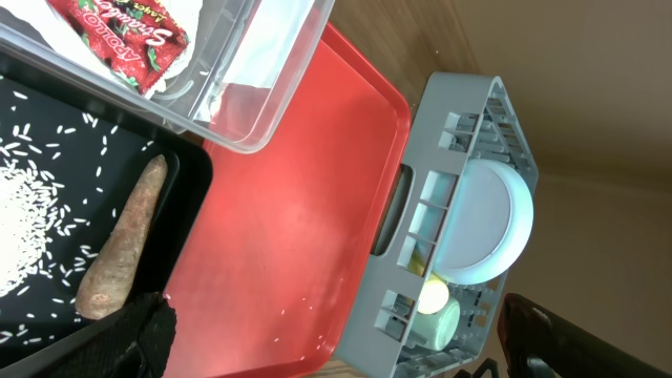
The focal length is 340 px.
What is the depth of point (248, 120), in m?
0.232
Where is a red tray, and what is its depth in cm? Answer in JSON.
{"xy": [263, 289], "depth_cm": 38.4}
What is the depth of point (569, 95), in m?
0.638
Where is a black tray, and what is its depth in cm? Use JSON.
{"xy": [45, 85], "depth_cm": 20.7}
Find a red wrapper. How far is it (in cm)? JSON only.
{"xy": [133, 37], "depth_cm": 21.8}
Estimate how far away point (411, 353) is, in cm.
61.0
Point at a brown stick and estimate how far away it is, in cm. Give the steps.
Location: (106, 284)
Edges: (91, 319), (163, 156)
Span in the image = sqrt((163 - 91)**2 + (319 - 156)**2) = 178 px
Real span ~ 12.5 cm
Depth = focal length * real span / span in the image = 340 * 12.5 / 178 = 23.9 cm
